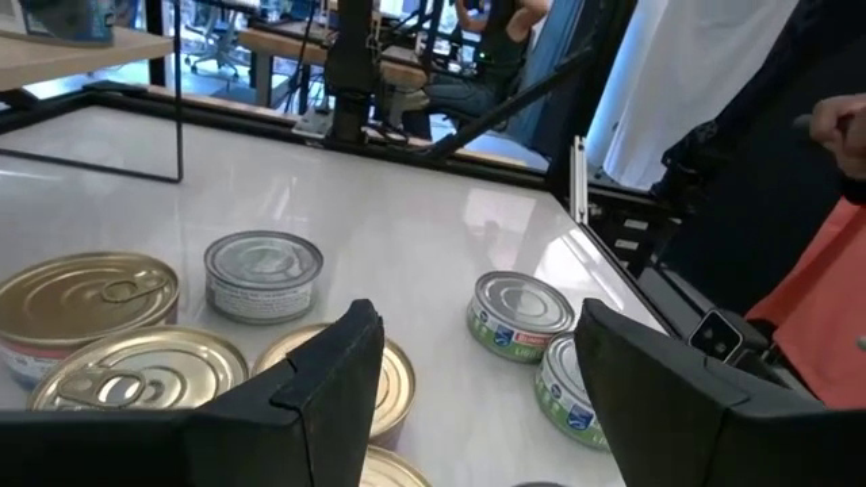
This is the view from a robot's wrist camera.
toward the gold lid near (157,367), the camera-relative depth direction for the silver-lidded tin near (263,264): closer
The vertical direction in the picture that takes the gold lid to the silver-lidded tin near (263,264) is up.
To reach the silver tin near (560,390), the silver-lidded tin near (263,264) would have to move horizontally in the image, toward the right.
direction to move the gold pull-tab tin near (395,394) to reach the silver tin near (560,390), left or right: right
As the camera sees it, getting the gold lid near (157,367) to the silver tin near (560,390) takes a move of 0.219 meters right, 0.036 meters down and 0.078 meters forward.
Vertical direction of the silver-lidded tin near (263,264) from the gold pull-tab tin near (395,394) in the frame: up
